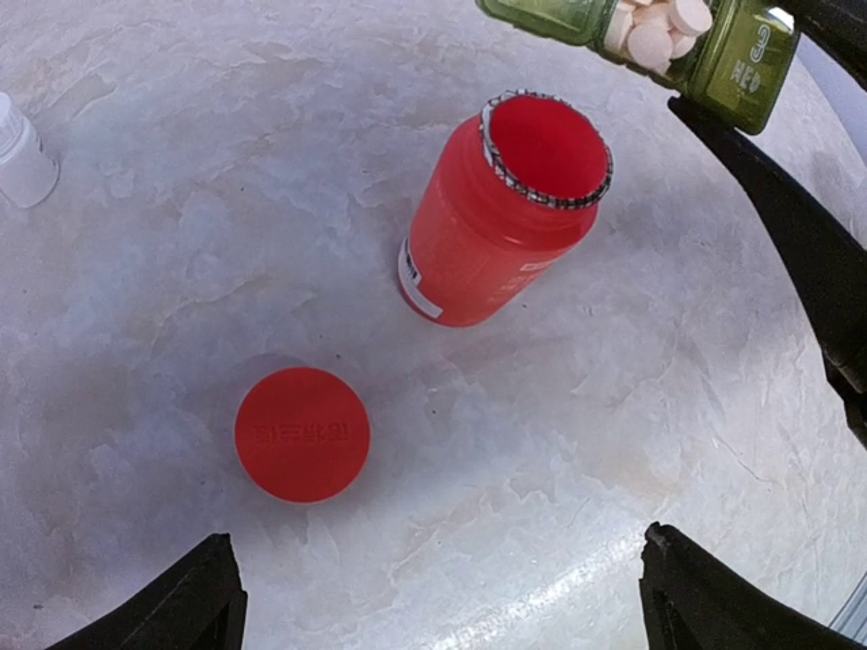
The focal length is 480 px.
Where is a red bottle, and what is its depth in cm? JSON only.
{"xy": [522, 176], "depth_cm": 12.2}
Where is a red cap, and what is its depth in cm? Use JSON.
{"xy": [302, 425], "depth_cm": 16.9}
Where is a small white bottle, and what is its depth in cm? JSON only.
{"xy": [29, 183], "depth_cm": 16.5}
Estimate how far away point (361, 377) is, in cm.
19.9
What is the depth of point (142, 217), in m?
0.192
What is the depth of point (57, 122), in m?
0.191
